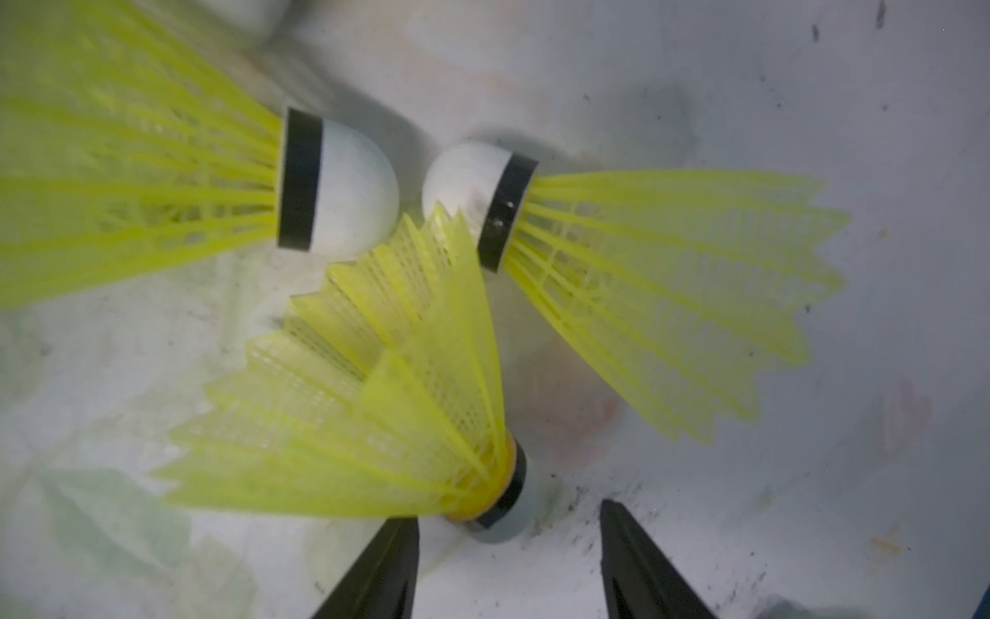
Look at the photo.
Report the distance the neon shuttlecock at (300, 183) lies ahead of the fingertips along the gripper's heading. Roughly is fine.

1 centimeter

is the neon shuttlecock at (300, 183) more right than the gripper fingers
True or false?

false

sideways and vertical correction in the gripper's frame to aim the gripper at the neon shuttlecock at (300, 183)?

left 4.0 cm, up 7.9 cm

